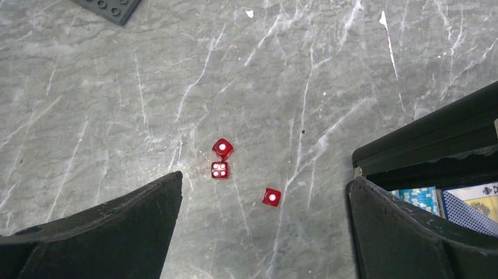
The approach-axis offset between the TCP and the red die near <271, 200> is 7.2 cm.
